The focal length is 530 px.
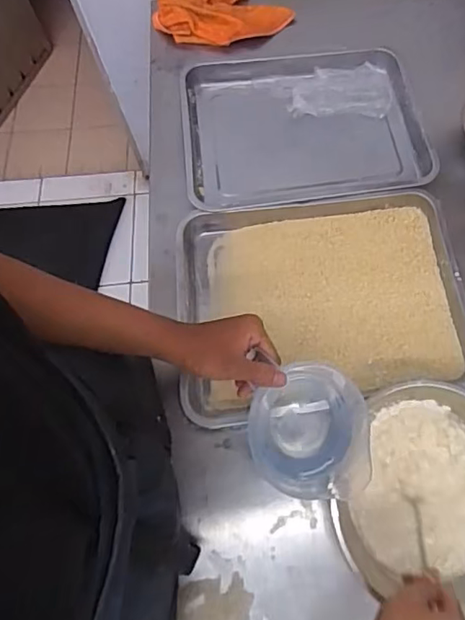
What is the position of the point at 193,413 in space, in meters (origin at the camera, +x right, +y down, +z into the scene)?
(-0.041, 0.112, 0.712)

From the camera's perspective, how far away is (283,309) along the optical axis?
2.500 ft

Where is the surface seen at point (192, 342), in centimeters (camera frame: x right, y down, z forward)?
(-3.7, 2.4, 57.9)

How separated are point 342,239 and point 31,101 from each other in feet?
5.439

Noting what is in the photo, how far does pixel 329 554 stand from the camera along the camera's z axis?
0.693 m

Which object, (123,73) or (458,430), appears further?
(123,73)

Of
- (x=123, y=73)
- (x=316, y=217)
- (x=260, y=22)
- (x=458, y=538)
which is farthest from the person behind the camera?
(x=123, y=73)

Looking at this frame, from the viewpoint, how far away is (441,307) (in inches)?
28.92

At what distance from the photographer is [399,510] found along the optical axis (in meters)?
0.680

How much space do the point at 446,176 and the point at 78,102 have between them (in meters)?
1.500

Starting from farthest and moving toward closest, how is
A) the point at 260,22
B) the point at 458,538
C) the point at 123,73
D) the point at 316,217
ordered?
the point at 123,73 → the point at 260,22 → the point at 316,217 → the point at 458,538

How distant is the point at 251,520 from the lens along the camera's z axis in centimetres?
71.4

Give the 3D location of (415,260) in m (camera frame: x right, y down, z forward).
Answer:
(0.271, -0.077, 0.754)

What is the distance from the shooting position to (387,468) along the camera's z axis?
2.296ft

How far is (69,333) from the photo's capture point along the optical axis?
55.4 centimetres

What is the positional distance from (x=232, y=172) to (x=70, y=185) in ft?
3.537

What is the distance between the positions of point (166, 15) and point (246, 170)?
13.50 inches

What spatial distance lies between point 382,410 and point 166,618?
1.009ft

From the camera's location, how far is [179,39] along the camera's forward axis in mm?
910

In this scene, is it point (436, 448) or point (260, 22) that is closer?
point (436, 448)

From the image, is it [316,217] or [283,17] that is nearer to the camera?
[316,217]

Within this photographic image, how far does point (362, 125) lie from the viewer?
83.6 centimetres

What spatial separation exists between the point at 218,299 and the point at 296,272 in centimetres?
11.8
